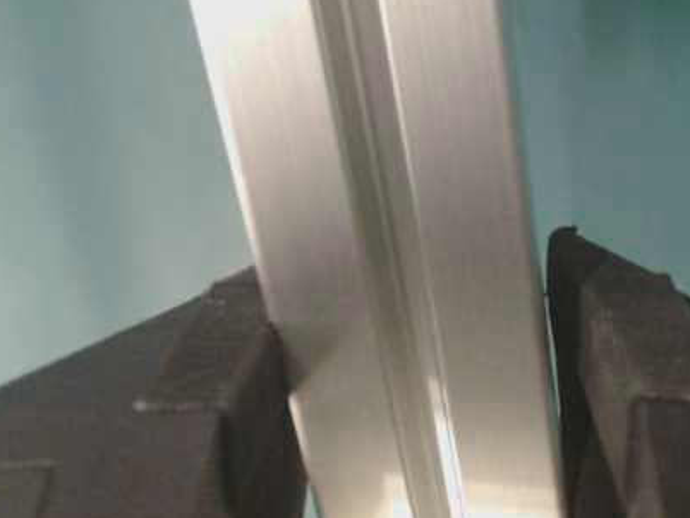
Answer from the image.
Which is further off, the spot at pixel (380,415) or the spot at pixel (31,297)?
the spot at pixel (31,297)
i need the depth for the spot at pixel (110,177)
about 31.8 cm
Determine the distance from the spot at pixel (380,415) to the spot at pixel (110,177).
about 20.8 cm
